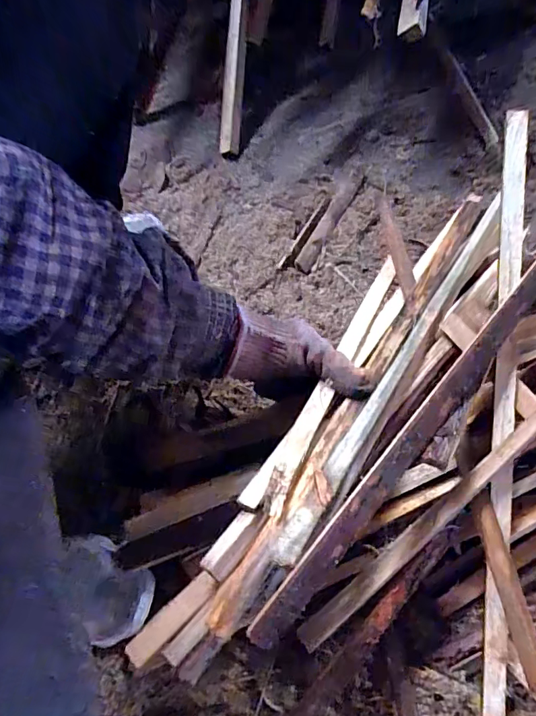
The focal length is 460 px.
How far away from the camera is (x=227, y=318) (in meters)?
0.38

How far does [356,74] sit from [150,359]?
0.60 m

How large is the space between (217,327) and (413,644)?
0.33 metres

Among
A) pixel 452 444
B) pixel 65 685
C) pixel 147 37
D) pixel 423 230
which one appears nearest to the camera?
pixel 65 685

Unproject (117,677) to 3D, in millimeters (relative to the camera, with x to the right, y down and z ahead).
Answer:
(-133, 285, 402)

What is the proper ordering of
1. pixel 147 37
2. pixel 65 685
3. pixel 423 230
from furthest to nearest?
pixel 147 37, pixel 423 230, pixel 65 685

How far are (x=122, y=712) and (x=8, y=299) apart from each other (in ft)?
1.18

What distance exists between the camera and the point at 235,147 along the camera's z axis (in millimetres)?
708

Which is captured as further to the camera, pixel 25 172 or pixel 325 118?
pixel 325 118

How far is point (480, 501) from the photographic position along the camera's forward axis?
1.122 feet

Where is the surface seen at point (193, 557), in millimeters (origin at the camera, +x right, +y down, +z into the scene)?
(-61, 166, 380)

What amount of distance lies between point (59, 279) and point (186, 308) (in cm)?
9.7

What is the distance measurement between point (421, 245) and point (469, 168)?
155 mm

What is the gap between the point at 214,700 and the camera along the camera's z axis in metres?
0.39

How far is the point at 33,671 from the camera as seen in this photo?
154 millimetres

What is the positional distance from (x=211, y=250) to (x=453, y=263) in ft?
1.01

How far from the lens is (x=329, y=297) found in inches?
22.09

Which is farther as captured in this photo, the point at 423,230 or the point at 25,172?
the point at 423,230

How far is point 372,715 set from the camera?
356 millimetres

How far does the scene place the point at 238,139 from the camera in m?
0.70

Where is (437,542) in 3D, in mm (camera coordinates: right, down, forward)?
(136, 148, 348)

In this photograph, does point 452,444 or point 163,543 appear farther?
point 163,543

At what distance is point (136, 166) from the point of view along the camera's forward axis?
0.72 metres
